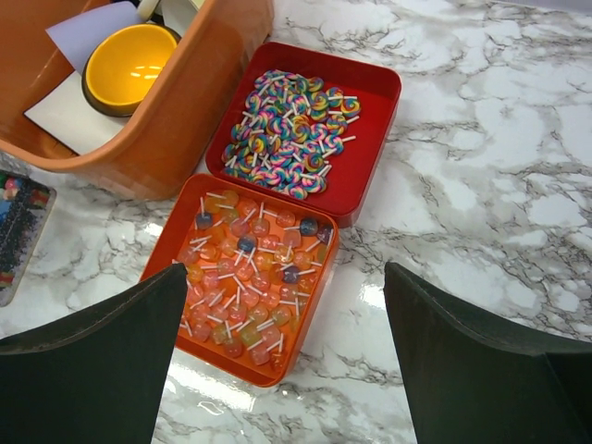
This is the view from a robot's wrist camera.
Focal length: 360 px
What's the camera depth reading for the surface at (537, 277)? 38.7cm or so.
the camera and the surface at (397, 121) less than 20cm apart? No.
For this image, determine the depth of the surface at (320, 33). Estimated at 50.9cm.
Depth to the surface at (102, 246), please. Around 47.2cm.
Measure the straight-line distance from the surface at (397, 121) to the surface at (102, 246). My estimate is 41.3cm.
